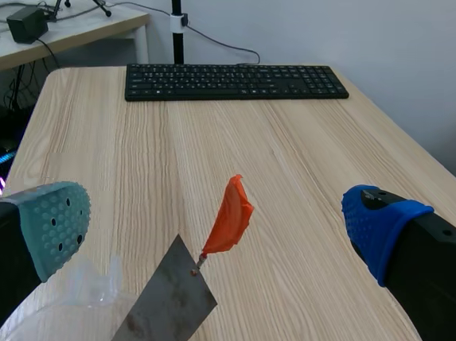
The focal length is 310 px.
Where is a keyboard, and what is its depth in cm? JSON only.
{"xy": [236, 82], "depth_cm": 57.9}
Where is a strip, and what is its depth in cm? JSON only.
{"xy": [157, 318], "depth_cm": 17.4}
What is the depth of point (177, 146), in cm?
44.4
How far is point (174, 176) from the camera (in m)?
0.40
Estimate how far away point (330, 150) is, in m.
0.47
